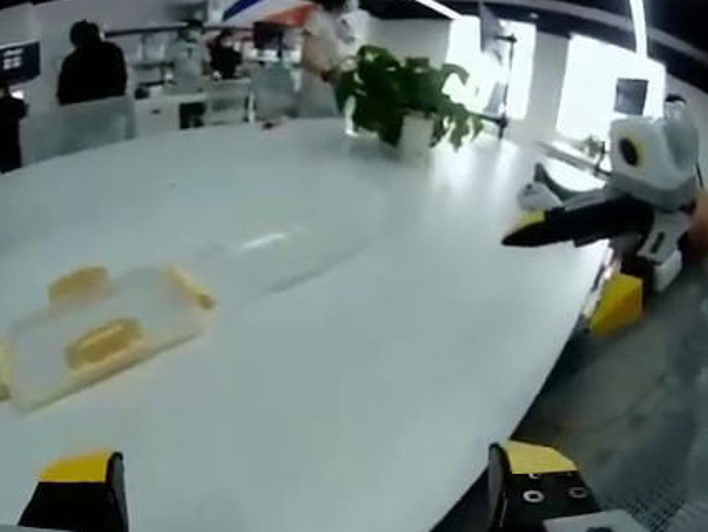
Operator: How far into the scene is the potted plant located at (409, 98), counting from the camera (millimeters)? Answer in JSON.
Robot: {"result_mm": 765}
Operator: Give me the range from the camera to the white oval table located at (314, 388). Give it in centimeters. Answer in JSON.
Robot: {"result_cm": 22.6}
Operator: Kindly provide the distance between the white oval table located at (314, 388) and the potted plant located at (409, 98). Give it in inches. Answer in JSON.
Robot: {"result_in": 29.0}
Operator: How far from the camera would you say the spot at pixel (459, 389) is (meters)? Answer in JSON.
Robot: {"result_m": 0.240}
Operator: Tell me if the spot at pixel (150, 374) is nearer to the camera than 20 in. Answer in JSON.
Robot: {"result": true}
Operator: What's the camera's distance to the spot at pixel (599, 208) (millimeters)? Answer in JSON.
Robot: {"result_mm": 256}
